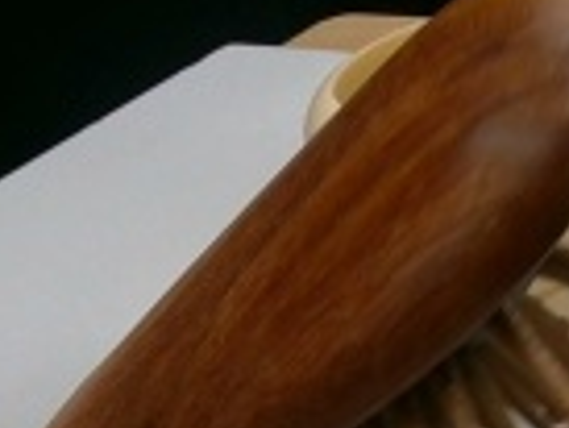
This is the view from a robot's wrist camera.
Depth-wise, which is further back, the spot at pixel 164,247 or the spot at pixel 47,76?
The spot at pixel 47,76
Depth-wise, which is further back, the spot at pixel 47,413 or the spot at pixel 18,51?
The spot at pixel 18,51
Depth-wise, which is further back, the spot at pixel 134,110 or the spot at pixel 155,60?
The spot at pixel 155,60
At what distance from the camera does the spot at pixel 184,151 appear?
0.550 m
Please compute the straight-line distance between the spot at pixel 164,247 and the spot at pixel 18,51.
0.921 m
